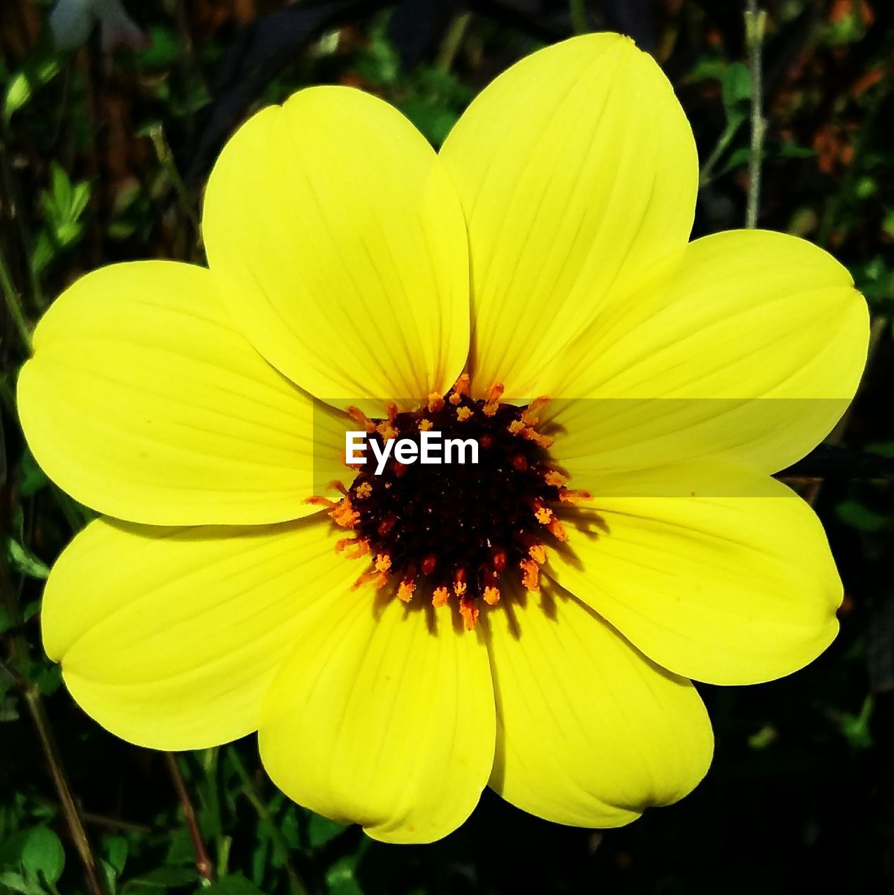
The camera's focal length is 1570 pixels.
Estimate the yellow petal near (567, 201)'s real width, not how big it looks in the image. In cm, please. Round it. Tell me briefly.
The yellow petal near (567, 201) is roughly 2cm across.
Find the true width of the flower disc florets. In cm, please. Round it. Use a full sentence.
To grasp the flower disc florets, the gripper must open about 2cm.
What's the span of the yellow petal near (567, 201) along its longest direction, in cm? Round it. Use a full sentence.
The longest visible dimension of the yellow petal near (567, 201) is 3cm.
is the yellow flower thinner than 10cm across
Yes
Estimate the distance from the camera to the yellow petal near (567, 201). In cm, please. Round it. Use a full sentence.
The photo places the yellow petal near (567, 201) at a depth of 14cm.
